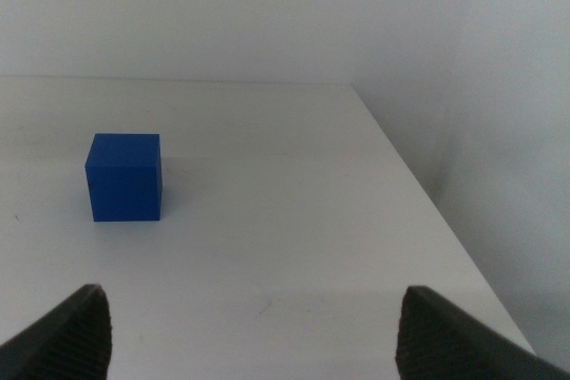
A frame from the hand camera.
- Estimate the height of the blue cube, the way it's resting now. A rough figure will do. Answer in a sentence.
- As it sits, the blue cube is 0.05 metres tall.
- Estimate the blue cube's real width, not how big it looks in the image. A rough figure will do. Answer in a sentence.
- A gripper closing on the blue cube needs an opening of about 0.05 metres.
